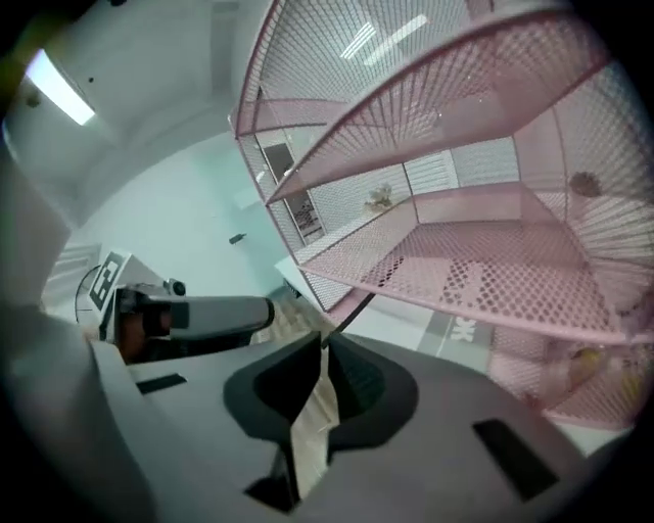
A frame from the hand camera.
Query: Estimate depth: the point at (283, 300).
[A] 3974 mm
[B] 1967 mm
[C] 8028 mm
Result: B
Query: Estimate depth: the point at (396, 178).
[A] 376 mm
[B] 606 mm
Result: B
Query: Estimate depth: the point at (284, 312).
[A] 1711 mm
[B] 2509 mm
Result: A
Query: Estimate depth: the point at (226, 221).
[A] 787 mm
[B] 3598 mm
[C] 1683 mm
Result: C
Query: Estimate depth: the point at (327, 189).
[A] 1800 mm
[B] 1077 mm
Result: B
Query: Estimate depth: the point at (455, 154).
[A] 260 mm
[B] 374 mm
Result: B
